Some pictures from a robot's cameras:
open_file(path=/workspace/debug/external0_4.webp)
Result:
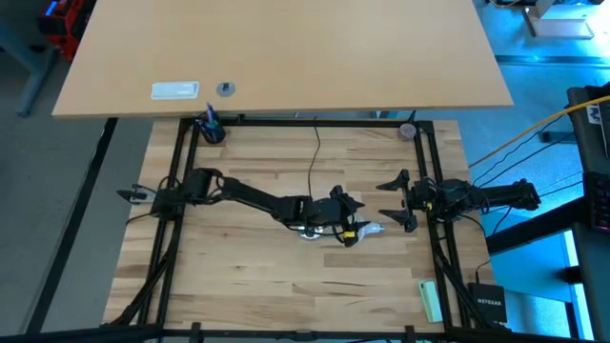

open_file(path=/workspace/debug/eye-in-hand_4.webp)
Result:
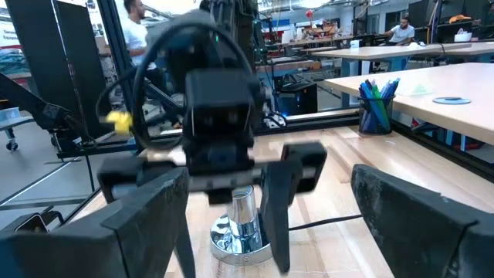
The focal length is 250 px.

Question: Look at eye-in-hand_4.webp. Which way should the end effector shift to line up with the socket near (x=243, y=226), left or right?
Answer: left

